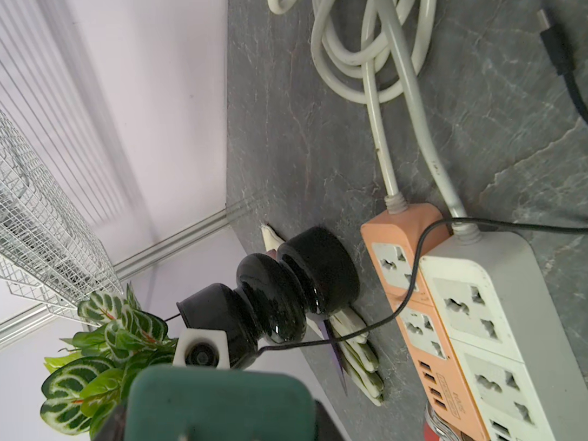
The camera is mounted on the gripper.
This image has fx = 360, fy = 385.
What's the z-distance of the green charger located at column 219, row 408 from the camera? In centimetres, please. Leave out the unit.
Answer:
7.5
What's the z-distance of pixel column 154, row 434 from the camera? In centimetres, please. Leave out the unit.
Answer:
7.0
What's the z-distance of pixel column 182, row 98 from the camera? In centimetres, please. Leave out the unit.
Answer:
50.7
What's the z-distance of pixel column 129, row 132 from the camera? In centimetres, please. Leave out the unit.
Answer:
49.5
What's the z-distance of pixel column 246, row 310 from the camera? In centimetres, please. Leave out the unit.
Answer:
37.6
